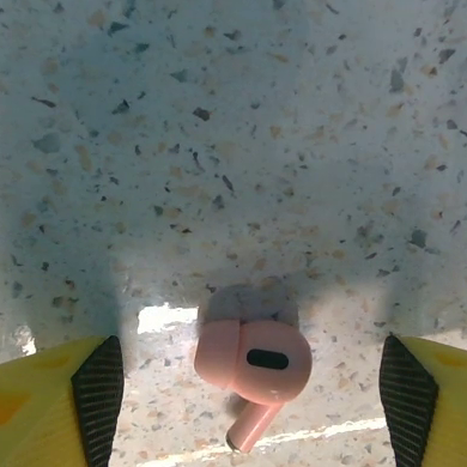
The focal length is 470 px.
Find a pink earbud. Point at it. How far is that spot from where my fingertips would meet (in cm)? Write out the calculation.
Where the fingertips would meet: at (250, 361), depth ≈ 9.3 cm
Pink earbud: at (259, 361), depth ≈ 8.6 cm
Forward = object depth − fingertip depth = 8.6 − 9.3 = -0.7 cm
Right of the fingertips ≈ 0.1 cm
Down from the fingertips ≈ -0.3 cm
Total distance = √(forward² + right² + down²) = √((-0.7)² + 0.1² + (-0.3)²) = 0.8 cm
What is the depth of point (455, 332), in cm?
10.0
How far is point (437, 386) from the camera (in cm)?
6.8
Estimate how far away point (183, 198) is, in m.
0.086
